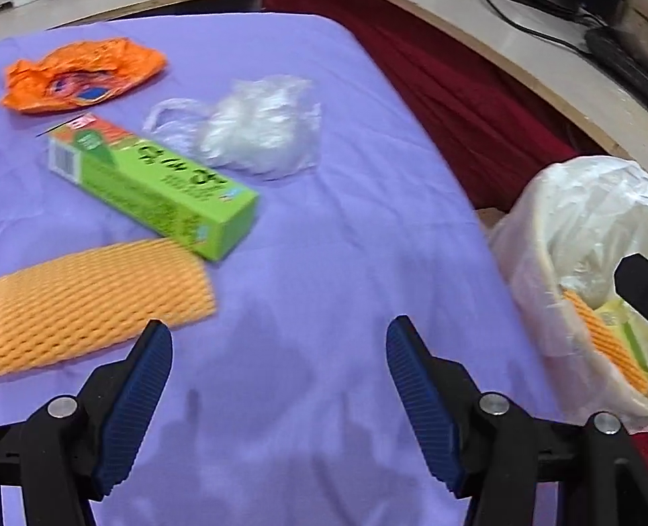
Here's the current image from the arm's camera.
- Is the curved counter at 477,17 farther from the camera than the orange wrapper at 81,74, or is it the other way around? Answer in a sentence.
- Checking the curved counter at 477,17 against the orange wrapper at 81,74, the farther from the camera turns out to be the curved counter.
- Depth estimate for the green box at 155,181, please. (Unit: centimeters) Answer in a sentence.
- Seen from the camera, the green box at 155,181 lies at a depth of 22 cm.
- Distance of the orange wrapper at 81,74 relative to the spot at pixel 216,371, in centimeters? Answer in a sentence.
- The straight-line distance between the spot at pixel 216,371 and the orange wrapper at 81,74 is 28 cm.
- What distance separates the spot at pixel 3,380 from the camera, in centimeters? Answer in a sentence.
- From the viewpoint of this photo, the spot at pixel 3,380 is 16 cm away.
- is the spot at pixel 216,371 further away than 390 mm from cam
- no
